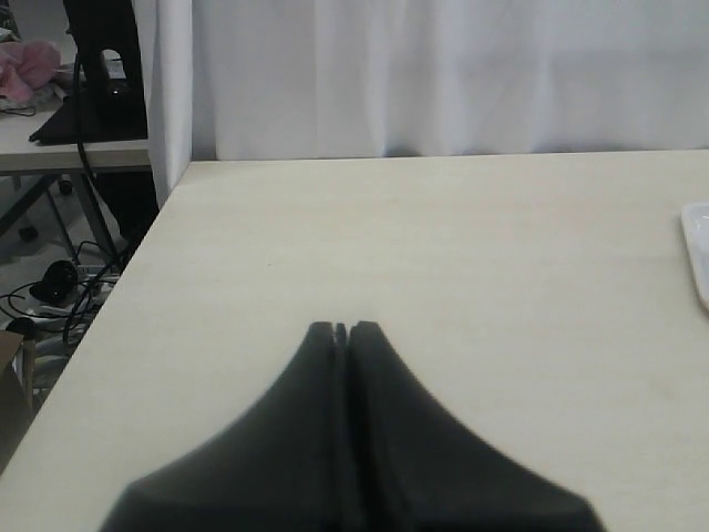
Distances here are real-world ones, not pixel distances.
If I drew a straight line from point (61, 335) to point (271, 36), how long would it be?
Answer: Around 116.0 cm, point to point.
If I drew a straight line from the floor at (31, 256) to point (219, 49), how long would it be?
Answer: Around 152.3 cm, point to point.
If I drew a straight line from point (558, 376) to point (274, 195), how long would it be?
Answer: Around 36.3 cm, point to point.
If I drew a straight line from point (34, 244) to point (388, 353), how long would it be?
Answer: Around 208.1 cm, point to point.
